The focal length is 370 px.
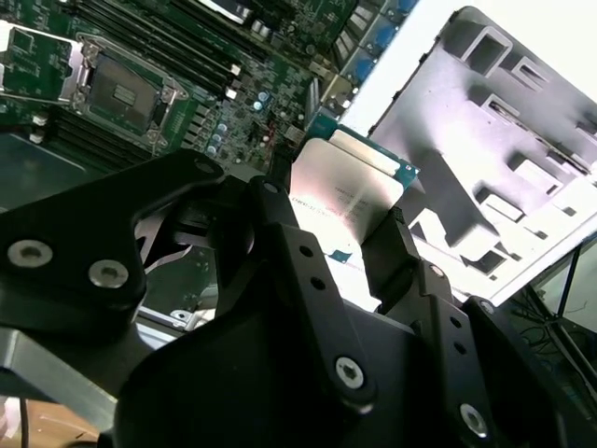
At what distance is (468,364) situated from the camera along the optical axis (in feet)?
0.28

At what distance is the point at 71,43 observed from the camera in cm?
30.1

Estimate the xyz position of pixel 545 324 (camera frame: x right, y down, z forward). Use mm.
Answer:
(836, 347, 1231)

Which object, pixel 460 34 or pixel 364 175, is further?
pixel 460 34

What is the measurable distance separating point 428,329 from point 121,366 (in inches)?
2.75

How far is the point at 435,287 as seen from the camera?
0.11 m

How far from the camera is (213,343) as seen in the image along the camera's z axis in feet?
0.22

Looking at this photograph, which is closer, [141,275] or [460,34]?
[141,275]

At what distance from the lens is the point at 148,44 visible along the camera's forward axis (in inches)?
12.22

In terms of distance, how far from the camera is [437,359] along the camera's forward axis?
0.268 ft

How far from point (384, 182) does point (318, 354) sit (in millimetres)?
97

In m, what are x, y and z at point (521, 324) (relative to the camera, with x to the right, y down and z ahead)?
(1.027, 0.470, 1.671)

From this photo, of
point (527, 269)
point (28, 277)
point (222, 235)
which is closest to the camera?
point (28, 277)

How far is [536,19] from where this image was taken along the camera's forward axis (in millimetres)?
294

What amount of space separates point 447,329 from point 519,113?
0.34m

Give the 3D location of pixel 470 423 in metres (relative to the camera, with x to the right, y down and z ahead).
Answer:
(0.033, 0.038, 0.068)

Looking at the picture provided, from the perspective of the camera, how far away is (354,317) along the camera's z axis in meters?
0.09

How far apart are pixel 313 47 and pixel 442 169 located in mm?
165

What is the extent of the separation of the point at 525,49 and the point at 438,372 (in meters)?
0.33

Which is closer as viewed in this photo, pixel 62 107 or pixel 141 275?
pixel 141 275

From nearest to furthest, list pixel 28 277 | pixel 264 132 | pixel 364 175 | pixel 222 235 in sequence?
1. pixel 28 277
2. pixel 222 235
3. pixel 364 175
4. pixel 264 132

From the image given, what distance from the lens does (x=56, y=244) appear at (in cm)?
6.8

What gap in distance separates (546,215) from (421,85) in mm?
228
